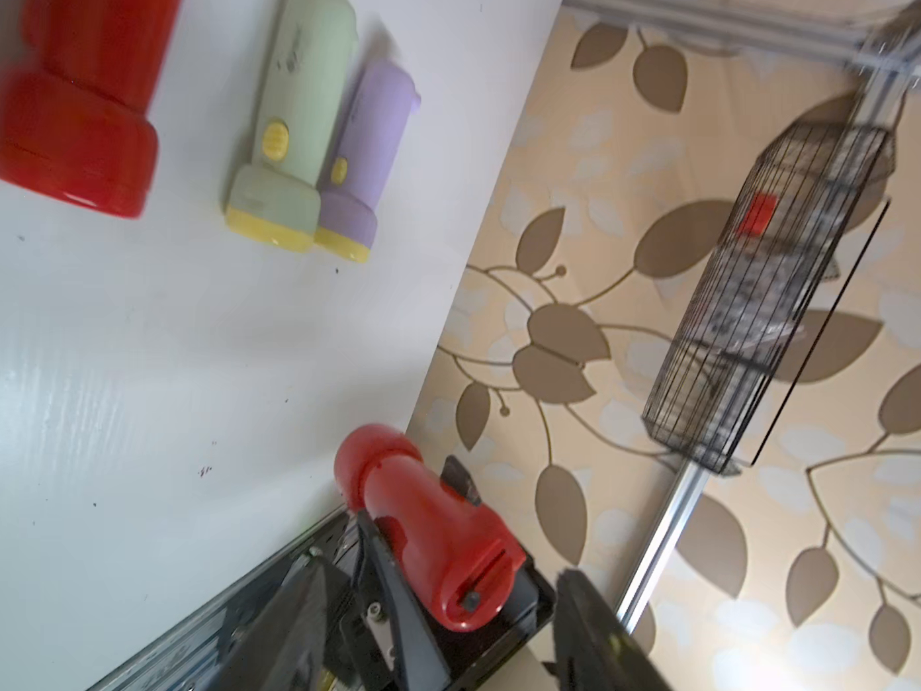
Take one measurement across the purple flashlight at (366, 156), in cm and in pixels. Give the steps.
Physical size ≈ 12.0 cm
Opposite edges: (334, 253), (397, 67)
Apparent size = √((397 − 334)² + (253 − 67)²) = 196 px
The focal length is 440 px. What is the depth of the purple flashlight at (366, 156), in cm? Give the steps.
Distance from the camera = focal length × physical size / apparent size = 440 × 12.0 / 196 = 26.9 cm
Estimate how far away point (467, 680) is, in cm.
20.5
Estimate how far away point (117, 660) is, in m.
0.30
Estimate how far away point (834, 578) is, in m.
0.60
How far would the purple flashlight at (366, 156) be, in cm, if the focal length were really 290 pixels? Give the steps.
Distance from the camera = focal length × physical size / apparent size = 290 × 12.0 / 196 = 17.8 cm
